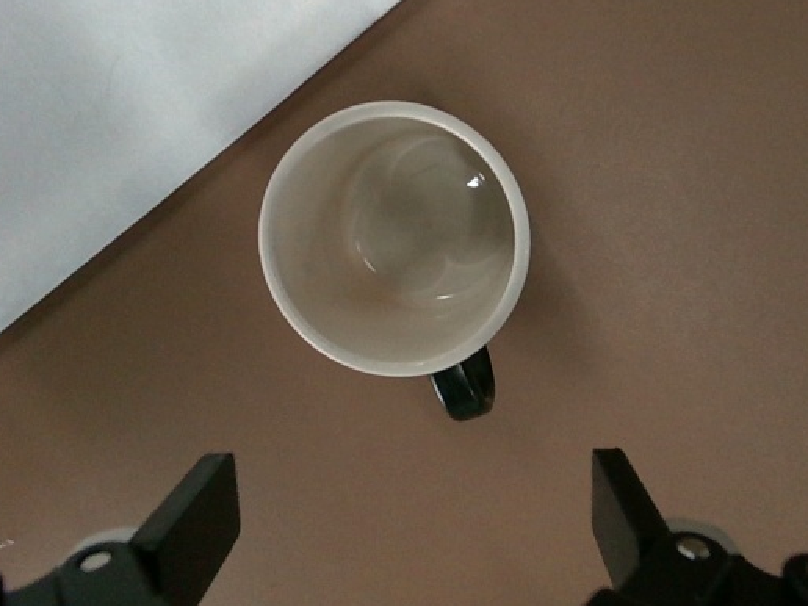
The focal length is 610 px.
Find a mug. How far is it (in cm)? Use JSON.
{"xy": [393, 237], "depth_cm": 29.3}
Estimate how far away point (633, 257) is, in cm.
28.0
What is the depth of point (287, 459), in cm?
31.1
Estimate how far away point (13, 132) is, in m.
0.31
